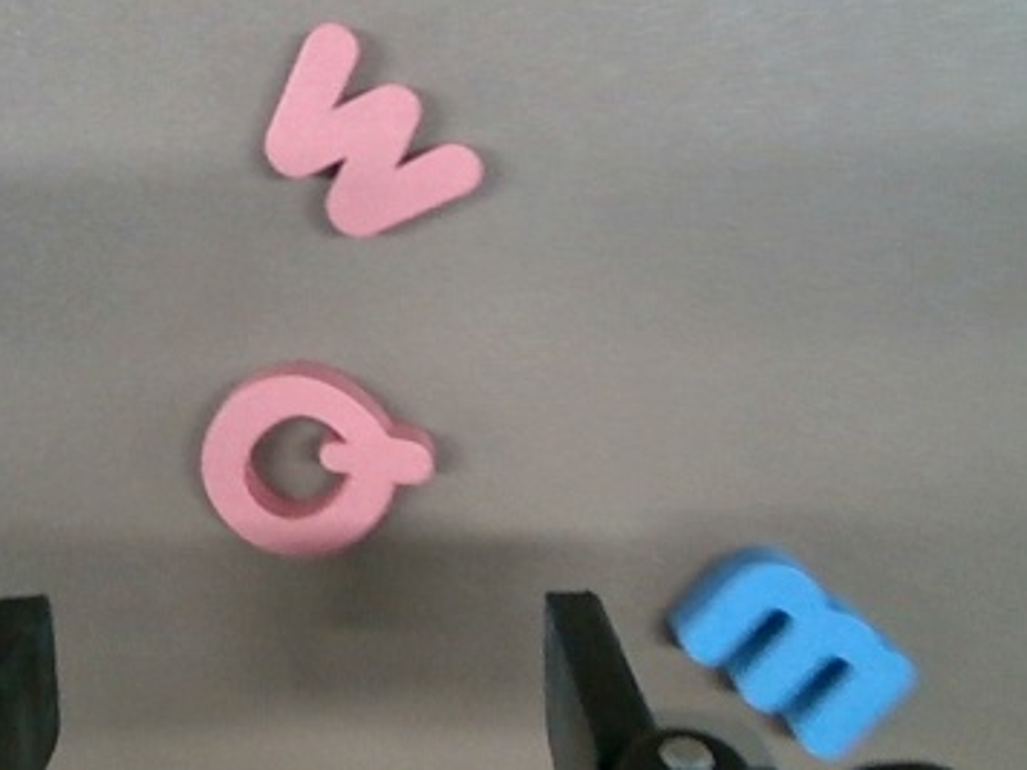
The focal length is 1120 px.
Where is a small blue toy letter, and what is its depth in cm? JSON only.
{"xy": [800, 653], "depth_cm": 19.5}
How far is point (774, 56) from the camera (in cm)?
18.5
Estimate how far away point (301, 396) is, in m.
0.190
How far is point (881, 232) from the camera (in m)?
0.189
